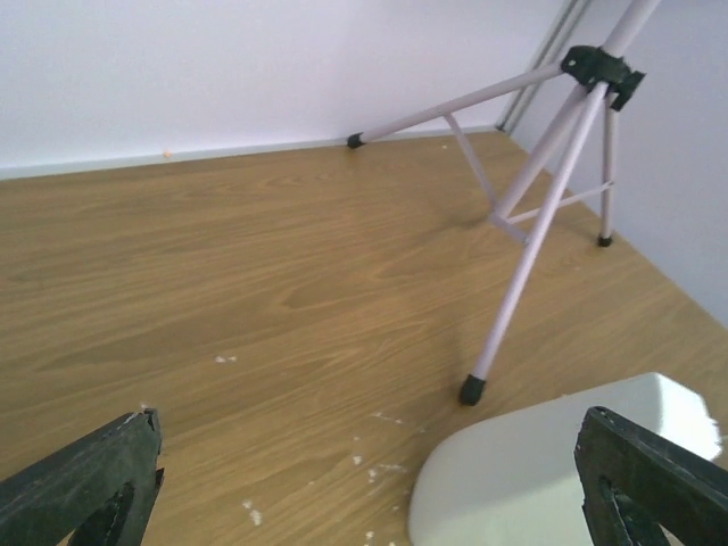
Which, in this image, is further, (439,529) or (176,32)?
(176,32)

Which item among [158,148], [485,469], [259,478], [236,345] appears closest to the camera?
[485,469]

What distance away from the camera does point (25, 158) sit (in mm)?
442

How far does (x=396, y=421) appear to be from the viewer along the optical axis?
14.80 inches

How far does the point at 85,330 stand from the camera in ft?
1.14

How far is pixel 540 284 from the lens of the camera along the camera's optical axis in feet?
1.83

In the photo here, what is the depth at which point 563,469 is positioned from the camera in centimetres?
22.5

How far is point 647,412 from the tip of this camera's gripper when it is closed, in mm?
171

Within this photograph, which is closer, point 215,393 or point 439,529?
point 439,529

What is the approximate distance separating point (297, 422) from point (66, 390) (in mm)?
167

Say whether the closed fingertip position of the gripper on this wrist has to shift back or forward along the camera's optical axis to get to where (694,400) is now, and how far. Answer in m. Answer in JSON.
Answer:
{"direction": "forward", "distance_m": 0.113}

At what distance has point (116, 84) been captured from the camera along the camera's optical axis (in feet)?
1.44

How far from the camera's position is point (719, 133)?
0.61 metres

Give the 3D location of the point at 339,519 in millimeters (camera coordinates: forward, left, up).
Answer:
(313, 16, -171)

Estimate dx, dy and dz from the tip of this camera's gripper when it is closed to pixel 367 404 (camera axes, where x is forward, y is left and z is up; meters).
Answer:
(0.284, -0.004, -0.073)

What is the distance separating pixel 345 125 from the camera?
0.65m

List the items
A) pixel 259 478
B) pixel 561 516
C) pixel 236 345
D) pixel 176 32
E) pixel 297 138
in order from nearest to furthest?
pixel 561 516
pixel 259 478
pixel 236 345
pixel 176 32
pixel 297 138

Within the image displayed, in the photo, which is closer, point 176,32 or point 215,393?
point 215,393

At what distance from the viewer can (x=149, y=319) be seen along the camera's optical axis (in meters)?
0.37

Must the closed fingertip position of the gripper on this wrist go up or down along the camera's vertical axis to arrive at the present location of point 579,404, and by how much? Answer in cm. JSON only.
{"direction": "down", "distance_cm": 3.6}

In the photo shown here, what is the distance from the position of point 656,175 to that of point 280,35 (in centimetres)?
58.7

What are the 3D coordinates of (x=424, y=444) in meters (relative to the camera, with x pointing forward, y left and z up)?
(0.370, -0.052, -0.138)

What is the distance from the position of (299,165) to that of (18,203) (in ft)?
0.98

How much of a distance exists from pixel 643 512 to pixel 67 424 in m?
0.34

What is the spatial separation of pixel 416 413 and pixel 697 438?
8.81 inches

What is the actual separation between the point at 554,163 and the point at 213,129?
586 mm

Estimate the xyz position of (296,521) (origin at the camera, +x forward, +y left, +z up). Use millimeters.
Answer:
(304, 45, -167)
